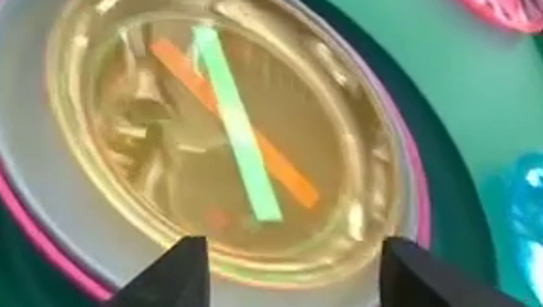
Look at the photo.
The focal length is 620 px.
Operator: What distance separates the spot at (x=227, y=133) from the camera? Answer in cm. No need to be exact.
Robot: The spot at (x=227, y=133) sits about 25 centimeters away.
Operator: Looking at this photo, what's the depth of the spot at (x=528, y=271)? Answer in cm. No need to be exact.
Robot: The depth is 36 centimeters.
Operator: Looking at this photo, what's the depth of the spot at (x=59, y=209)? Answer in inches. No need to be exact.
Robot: The spot at (x=59, y=209) sits about 7 inches away.
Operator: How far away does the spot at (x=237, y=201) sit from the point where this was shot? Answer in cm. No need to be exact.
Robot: Roughly 23 centimeters.
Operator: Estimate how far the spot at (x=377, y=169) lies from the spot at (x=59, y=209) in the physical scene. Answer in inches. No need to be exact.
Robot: Roughly 5 inches.
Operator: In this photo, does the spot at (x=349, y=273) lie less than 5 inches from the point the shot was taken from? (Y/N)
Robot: N
